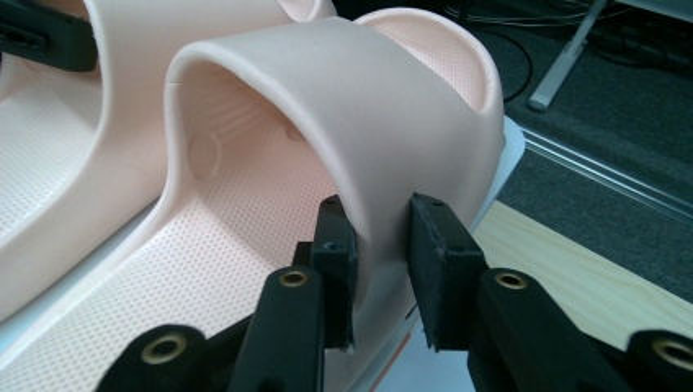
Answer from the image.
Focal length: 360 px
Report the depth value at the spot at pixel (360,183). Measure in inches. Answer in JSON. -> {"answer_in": 3.4}
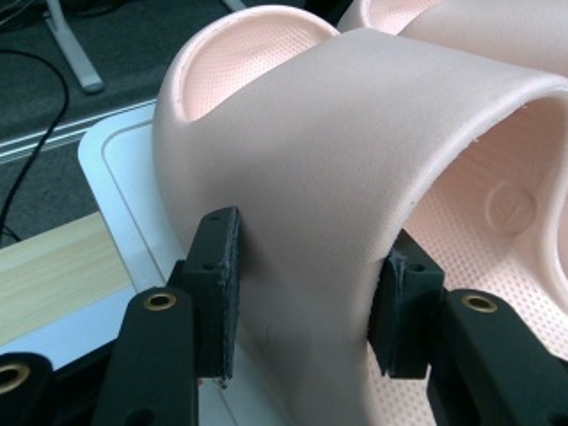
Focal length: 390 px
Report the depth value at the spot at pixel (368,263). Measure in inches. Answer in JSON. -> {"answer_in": 3.0}
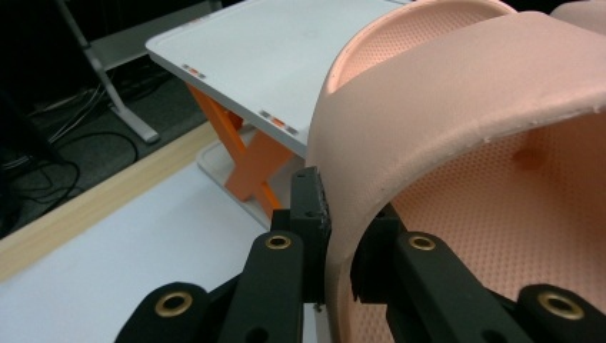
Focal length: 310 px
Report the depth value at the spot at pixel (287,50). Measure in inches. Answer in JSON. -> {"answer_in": 11.1}
